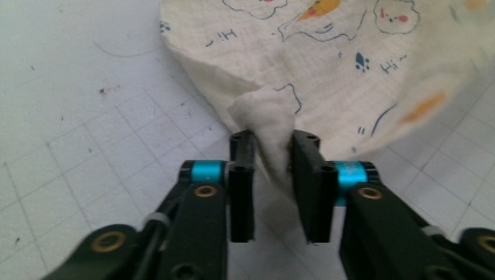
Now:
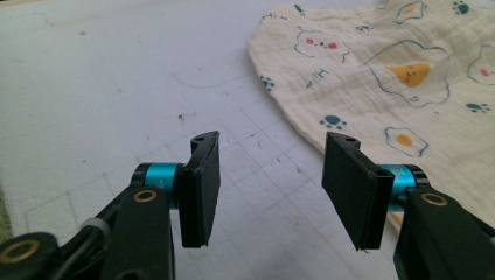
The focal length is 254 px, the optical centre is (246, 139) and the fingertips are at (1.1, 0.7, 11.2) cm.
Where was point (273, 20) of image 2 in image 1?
out of view
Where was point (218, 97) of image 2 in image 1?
[148, 65]
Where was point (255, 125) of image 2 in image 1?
[186, 92]
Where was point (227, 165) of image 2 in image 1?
[150, 139]
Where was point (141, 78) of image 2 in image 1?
[60, 52]
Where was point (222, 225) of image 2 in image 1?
[138, 206]
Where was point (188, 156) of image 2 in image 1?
[107, 134]
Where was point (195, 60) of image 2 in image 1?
[124, 26]
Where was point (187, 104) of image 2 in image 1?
[111, 76]
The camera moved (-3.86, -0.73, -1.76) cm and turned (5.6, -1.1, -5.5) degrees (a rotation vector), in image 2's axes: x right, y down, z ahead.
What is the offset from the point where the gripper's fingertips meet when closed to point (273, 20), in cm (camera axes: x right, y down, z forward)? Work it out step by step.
Same point in image 1: out of view, so can't triangulate
Depth by eye ~ 27.6 cm
Right of the camera = (x - centre x) * depth / focal length = (273 - 246) * 27.6 / 254 = 2.9 cm
Down from the camera = (y - centre y) * depth / focal length = (20 - 139) * 27.6 / 254 = -12.9 cm
Offset = (right, down, depth) - fingertips = (2.9, -12.9, 27.6) - (1.1, 0.7, 11.2) = (1.8, -13.6, 16.4) cm
Between the fingers? no
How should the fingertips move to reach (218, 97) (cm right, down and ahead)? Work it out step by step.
Same point in image 1: (148, 65)
Lens distortion: small
Without the rotation = (148, 65) rotated by (-5.6, 1.1, 5.5) degrees = (162, 83)
Parallax in x = 162 - 218 = -56 px
Pixels from centre = 162 - 246 = -84 px
Depth = (focal length * move right - pixels from centre * move ahead) / parallax = (254 * (-3.86) - (-84) * (-1.76)) / (-56) = (-980.44 - 147.84) / (-56) = -1128.28 / (-56) = 20.1 cm
Right of the camera = (x - centre x) * depth / focal length = (218 - 246) * 20.1 / 254 = -2.2 cm
Down from the camera = (y - centre y) * depth / focal length = (97 - 139) * 20.1 / 254 = -3.3 cm
Offset = (right, down, depth) - fingertips = (-2.2, -3.3, 20.1) - (1.1, 0.7, 11.2) = (-3.3, -4.0, 8.9) cm
Between the fingers? no
